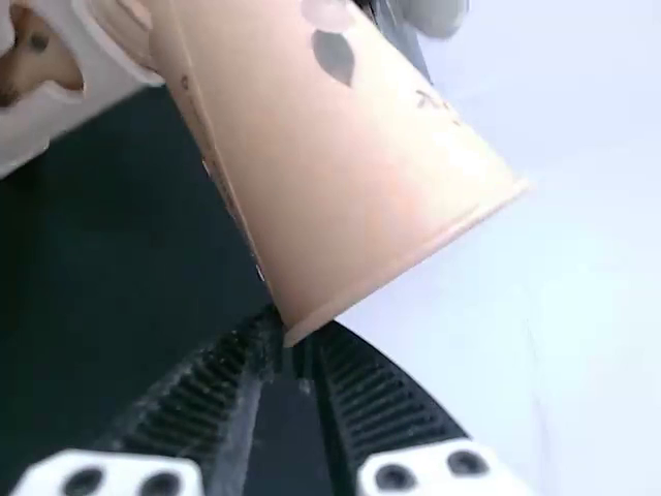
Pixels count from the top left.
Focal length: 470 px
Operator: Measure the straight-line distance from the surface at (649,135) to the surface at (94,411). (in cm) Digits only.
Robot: 69.0
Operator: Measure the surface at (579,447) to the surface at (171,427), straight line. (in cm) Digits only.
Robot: 56.9
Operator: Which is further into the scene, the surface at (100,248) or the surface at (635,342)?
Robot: surface at (635,342)
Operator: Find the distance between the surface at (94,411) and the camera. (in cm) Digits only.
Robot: 32.4
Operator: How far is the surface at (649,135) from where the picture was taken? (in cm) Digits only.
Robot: 60.6
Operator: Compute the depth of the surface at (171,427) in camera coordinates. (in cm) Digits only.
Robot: 8.6
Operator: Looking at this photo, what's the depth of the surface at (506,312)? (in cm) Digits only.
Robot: 61.3
